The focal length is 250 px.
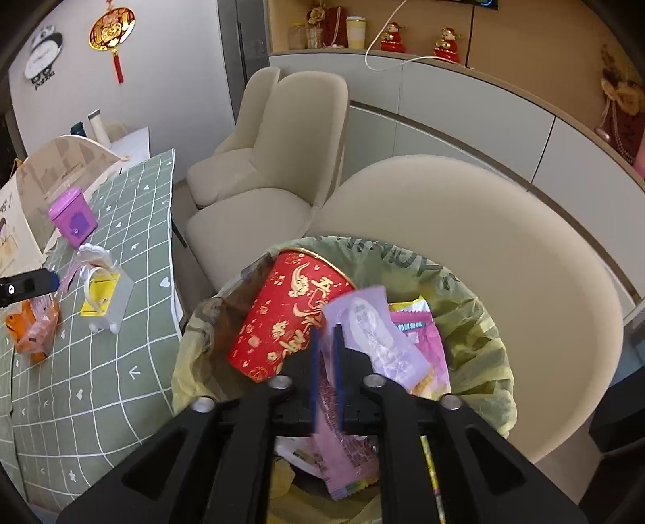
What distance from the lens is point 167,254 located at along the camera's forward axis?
0.265 meters

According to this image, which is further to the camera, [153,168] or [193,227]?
[193,227]

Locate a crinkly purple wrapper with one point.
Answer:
(372, 334)

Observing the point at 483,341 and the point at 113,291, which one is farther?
the point at 113,291

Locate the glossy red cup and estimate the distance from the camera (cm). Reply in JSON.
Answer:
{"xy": [288, 318], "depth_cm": 13.5}

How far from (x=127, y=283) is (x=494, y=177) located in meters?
0.389

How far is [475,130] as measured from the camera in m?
0.433

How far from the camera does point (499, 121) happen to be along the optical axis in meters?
0.368

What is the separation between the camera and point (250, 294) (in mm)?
162

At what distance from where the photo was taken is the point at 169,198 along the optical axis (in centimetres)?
34.5

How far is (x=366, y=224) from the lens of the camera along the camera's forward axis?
8.36 inches

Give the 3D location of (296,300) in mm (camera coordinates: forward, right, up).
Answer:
(139, -15, -16)

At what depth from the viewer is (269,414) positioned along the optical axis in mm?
63

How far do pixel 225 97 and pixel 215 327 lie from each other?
215.3 centimetres

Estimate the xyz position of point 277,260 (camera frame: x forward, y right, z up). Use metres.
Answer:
(0.161, -0.030, 0.007)

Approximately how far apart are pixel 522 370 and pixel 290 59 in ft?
4.043

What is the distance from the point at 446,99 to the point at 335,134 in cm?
30.5

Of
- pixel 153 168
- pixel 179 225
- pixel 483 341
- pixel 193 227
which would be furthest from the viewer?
pixel 179 225

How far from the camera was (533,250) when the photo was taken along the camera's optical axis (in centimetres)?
14.5

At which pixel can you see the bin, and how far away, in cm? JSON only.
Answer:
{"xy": [476, 322], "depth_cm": 16.7}
